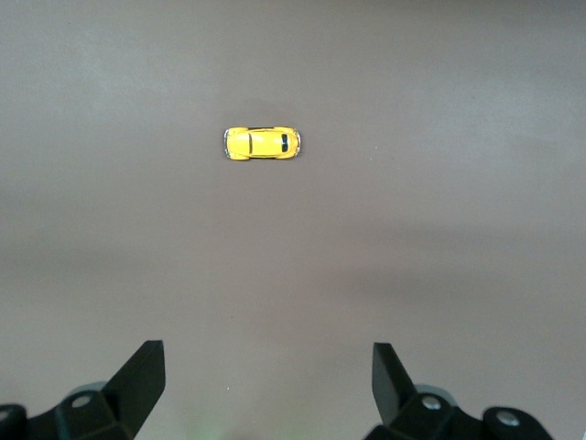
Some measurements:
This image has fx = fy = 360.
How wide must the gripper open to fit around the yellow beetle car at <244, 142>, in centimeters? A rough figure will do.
4
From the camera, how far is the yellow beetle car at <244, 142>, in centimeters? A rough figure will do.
52
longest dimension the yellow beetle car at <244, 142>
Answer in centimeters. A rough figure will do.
11
